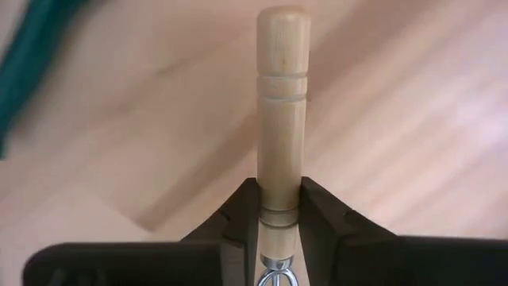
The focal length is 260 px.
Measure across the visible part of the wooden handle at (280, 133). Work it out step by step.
True size ≈ 1.5 cm
Opposite edges: (260, 133), (303, 133)
Size in pixels = 303 − 260 = 43 px
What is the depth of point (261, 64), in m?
0.085
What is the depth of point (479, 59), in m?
0.152
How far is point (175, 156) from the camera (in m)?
0.133
